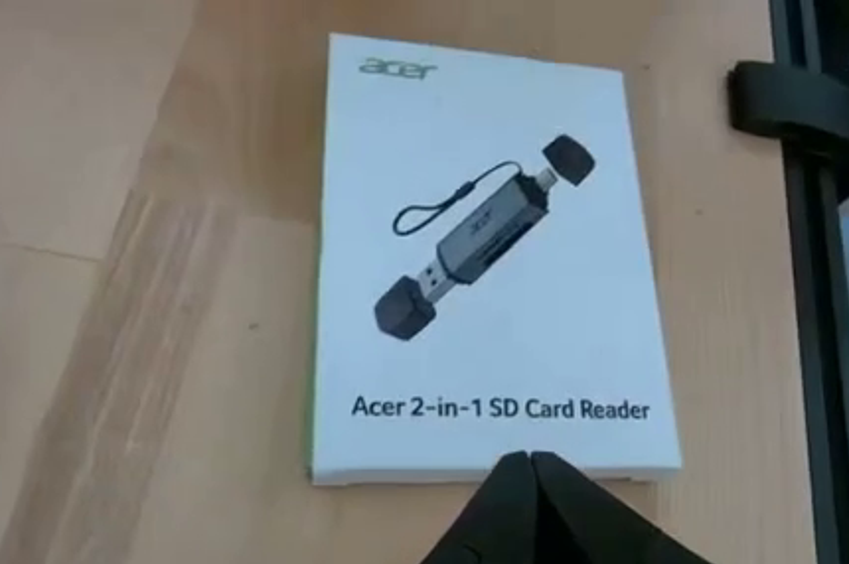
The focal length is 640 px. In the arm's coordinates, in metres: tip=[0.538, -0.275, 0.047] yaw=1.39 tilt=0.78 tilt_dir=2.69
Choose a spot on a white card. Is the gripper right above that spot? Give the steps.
White card: at (490, 257)
Spot straight below the gripper: (464, 511)
Offset right in the picture ≈ 0.002 m
Offset up in the picture ≈ 0.056 m
Picture right, in the arm's axes = (cos(yaw), sin(yaw)) = (cos(1.39), sin(1.39)) = (0.180, 0.984)
Picture up, in the arm's axes = (-sin(yaw), cos(yaw)) = (-0.984, 0.180)
Move = offset right * picture right + offset up * picture up = 0.002 * (0.180, 0.984) + 0.056 * (-0.984, 0.180) = (-0.055, 0.012) m
New position = tip + move = (0.538, -0.275) + (-0.055, 0.012) = (0.483, -0.263) m
Length of the move = sqrt((-0.055)^2 + 0.012^2) = 0.056 m
Lined up (within 0.02 m)? 0.056 >= 0.02, so no
